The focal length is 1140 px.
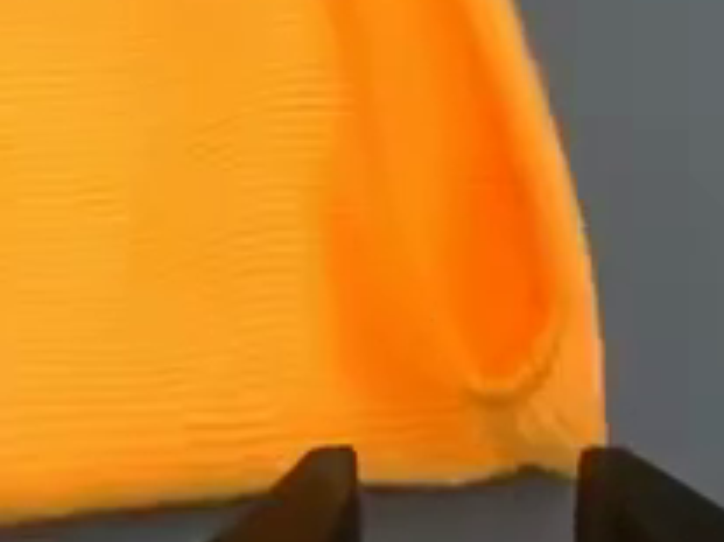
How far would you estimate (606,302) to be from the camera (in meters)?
0.19

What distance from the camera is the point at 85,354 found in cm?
16.0

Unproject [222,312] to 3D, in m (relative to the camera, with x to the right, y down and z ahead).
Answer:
(-0.021, 0.006, 0.167)

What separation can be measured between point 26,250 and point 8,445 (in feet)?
0.10

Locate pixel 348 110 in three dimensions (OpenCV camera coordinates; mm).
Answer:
(-2, -26, 183)

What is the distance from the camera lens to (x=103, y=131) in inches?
7.01

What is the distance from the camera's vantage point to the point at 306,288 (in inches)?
6.71

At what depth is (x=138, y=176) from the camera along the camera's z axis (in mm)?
175

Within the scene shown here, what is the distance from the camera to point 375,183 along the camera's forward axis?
0.18 meters

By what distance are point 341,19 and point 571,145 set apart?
0.05 m

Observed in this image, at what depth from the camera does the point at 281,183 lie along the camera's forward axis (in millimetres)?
177

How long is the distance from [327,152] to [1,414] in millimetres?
64

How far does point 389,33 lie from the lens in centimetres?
18.5

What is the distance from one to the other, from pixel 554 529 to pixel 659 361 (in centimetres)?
3.6

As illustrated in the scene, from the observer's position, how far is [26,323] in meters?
0.16

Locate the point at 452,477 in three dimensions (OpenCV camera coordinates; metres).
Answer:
(0.013, 0.030, 0.164)
